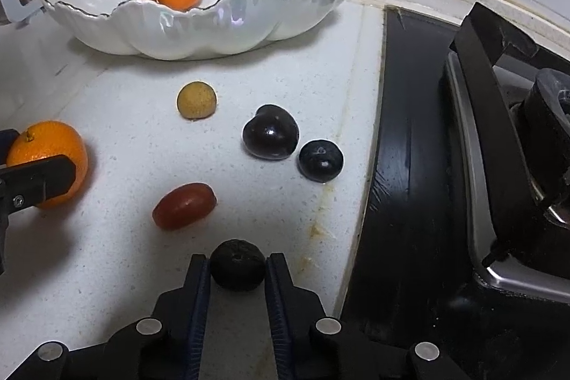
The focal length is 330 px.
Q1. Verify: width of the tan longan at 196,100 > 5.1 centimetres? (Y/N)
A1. N

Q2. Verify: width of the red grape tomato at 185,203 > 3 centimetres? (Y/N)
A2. N

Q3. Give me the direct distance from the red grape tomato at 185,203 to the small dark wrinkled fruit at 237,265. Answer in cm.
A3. The distance is about 3.7 centimetres.

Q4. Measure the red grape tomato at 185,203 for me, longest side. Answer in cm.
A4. 3.0 centimetres end to end.

